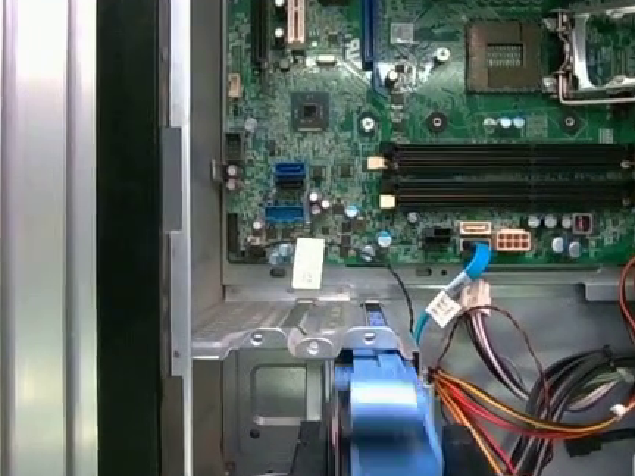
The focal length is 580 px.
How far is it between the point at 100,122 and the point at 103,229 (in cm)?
3.2

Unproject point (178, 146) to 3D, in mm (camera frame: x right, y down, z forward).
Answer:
(-42, -28, 179)

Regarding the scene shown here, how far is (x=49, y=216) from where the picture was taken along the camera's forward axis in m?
0.356

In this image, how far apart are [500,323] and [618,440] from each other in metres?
0.097

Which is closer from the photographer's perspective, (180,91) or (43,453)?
(180,91)

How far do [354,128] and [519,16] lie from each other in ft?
0.368

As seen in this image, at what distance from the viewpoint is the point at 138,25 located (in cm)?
17.3

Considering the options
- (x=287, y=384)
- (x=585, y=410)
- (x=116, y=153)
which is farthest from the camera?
(x=287, y=384)

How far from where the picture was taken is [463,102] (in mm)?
321

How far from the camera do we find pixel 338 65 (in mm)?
325

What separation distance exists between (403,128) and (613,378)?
0.587 ft

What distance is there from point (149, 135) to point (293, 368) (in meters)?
0.204

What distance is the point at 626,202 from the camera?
31.1cm

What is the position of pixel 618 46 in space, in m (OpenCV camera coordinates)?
(0.169, -0.108, 0.314)

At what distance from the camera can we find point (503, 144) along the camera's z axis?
31.5 cm

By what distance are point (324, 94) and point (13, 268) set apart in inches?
8.41

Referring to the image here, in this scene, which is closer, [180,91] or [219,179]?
[180,91]

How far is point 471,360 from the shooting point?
13.05 inches

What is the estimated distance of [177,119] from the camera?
179 mm

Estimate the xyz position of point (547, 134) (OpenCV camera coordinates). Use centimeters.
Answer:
(12.9, -5.8, 31.8)

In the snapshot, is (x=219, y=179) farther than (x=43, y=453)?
No

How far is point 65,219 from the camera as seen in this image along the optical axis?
1.167ft

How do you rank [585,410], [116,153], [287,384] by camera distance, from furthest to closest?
[287,384]
[585,410]
[116,153]
